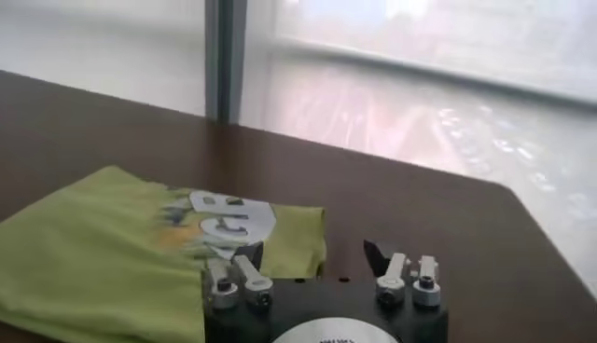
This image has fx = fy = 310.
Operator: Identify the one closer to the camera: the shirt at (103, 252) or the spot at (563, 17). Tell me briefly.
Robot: The shirt at (103, 252).
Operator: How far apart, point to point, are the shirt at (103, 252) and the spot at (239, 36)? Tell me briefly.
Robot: About 60.2 cm.
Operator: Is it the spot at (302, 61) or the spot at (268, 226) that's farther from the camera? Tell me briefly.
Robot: My answer is the spot at (302, 61).
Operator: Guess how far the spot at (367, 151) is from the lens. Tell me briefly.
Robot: Roughly 78.6 cm.
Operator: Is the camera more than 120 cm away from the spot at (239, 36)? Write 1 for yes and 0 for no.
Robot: 0
